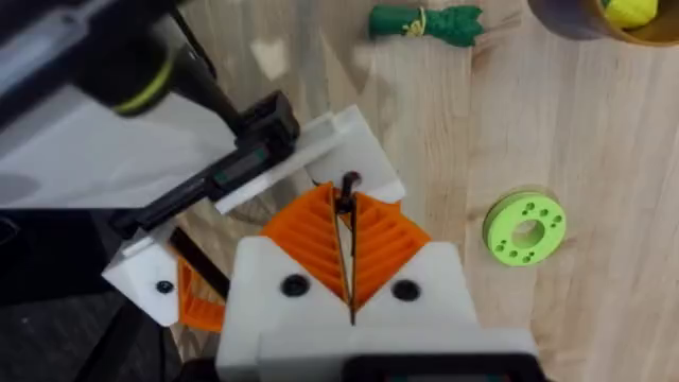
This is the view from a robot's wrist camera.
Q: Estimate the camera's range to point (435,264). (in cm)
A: 14.9
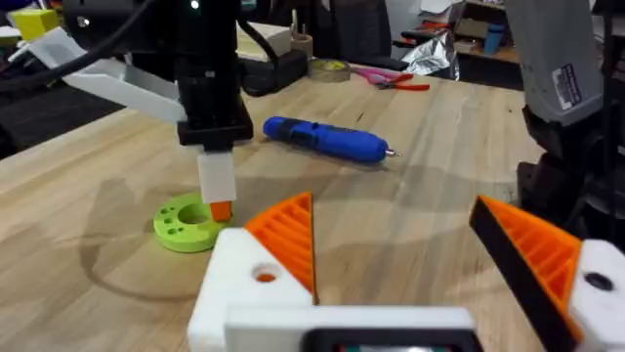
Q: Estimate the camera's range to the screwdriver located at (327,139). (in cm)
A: 54.2
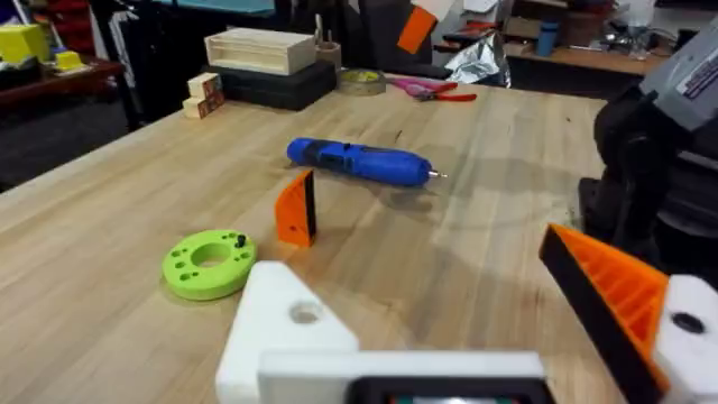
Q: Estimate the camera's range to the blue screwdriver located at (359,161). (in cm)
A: 54.2
